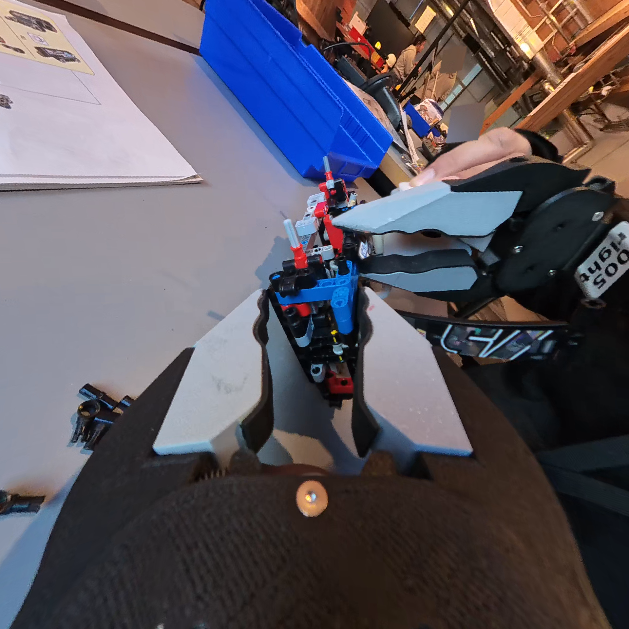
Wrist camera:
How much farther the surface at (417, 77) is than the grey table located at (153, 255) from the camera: 142.3 inches.
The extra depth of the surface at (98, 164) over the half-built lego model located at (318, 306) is 1.9 inches.
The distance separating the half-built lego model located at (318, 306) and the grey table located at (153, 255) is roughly 4.8 inches.
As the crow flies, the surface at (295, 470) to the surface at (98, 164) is 9.7 inches.
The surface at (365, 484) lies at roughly 2.0 inches from the camera.
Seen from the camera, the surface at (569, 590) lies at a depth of 1.7 inches.
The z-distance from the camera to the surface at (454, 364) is 3.3 inches.
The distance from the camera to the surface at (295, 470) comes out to 6.3 inches.
